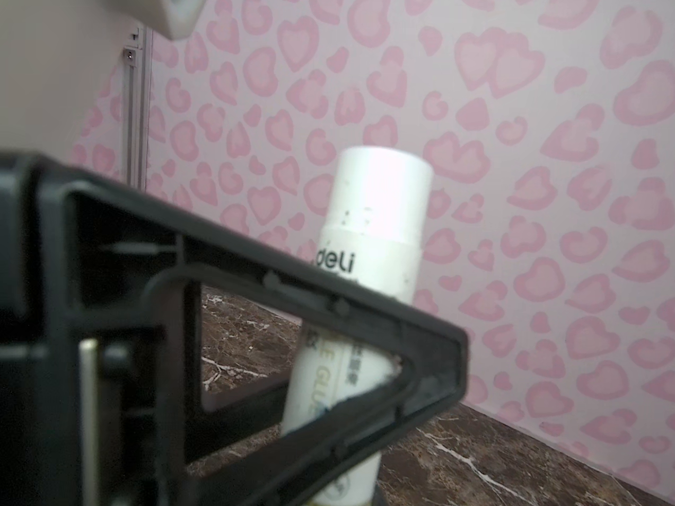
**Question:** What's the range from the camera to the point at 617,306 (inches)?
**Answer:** 23 in.

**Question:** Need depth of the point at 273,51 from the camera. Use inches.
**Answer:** 24 in.

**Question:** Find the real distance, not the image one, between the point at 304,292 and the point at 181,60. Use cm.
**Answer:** 75 cm.

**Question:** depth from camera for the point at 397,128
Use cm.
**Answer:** 60 cm.

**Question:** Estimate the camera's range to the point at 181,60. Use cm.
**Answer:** 67 cm.

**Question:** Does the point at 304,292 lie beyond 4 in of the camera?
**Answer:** No.

